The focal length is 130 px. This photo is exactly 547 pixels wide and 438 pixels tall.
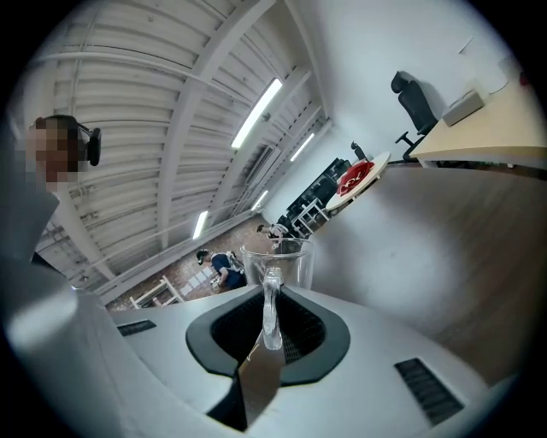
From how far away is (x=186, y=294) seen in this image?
3.26m

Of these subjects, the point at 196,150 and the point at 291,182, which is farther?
the point at 291,182

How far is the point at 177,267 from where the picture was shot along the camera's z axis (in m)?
3.57

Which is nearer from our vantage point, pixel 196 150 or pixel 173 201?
pixel 196 150

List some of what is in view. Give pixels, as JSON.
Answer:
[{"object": "cup", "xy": [278, 260]}]

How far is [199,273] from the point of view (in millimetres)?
3934

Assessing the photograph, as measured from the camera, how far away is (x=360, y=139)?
140.98 inches

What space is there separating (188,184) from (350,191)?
3.21m

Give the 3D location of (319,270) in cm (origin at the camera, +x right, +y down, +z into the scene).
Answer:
(21.0, 22.9, 55.7)

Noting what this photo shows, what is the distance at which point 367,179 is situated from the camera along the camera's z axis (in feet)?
3.53

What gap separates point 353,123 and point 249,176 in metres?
3.77

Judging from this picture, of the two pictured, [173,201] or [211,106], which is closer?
[211,106]

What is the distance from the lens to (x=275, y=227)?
3.59 m

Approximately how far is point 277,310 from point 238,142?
7.916ft

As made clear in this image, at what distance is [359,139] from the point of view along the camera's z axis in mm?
3621

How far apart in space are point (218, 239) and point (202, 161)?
11.136ft

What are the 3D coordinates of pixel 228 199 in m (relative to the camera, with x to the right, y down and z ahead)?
(-1.780, -0.848, 4.914)

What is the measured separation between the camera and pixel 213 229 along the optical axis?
4823 millimetres
